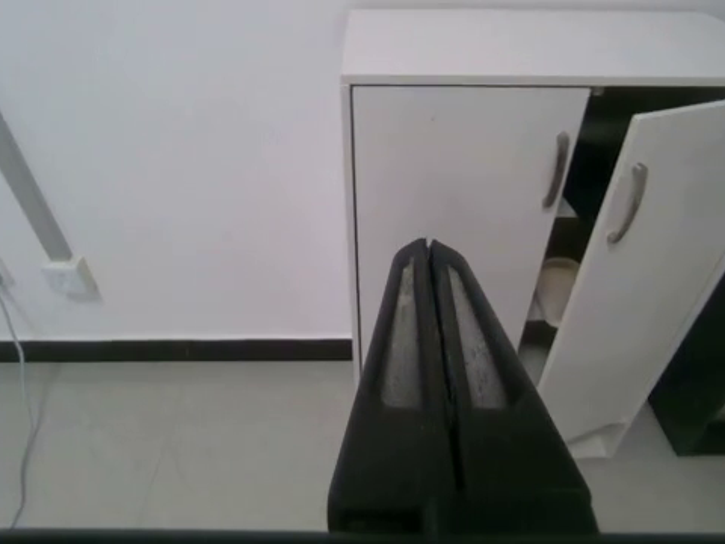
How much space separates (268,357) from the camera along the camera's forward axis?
1.08m

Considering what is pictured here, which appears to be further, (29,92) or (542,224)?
(29,92)

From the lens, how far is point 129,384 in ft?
3.49

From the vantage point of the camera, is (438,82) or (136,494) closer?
(438,82)

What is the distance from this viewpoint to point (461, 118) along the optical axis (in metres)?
0.47

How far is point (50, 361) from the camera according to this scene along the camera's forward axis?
3.625ft

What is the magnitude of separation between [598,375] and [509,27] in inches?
20.06

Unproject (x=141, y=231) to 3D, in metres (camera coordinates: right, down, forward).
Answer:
(-0.385, -0.070, 0.887)

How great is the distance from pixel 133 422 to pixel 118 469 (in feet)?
0.31

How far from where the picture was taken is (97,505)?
90.0 centimetres

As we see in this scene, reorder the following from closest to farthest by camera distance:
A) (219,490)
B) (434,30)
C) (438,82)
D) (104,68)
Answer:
1. (438,82)
2. (434,30)
3. (104,68)
4. (219,490)

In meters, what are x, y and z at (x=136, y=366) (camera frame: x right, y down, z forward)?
(-0.485, 0.203, 1.092)

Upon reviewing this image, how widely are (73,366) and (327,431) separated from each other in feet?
1.90

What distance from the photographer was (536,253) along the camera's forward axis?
0.59m

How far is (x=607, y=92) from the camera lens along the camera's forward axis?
0.48 m

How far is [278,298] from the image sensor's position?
988 mm

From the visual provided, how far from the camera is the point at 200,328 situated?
3.433ft

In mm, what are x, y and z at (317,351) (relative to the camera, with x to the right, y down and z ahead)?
(-94, 169, 1069)

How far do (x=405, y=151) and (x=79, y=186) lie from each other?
0.60m

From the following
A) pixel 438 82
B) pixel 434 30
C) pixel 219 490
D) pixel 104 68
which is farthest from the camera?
pixel 219 490

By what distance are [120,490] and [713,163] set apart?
3.428 ft

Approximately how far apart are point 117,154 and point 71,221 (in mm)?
172

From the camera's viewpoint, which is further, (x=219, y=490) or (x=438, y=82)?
(x=219, y=490)
